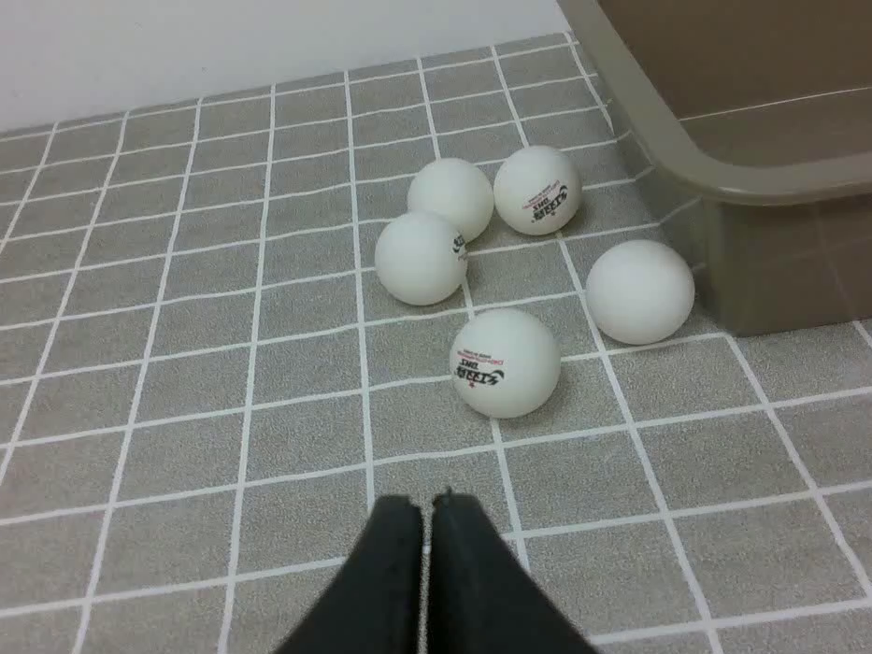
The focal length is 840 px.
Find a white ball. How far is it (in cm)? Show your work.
Pixel: (505, 356)
Opposite edges: (450, 371), (559, 355)
Size in the image = √((559 - 450)² + (371 - 355)²) = 110 px
Physical size ≈ 4.0 cm
Depth = focal length · physical size / size in the image = 840 · 4.0 / 110 = 30.5 cm
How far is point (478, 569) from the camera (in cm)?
9.3
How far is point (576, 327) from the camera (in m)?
0.348
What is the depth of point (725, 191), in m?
0.259
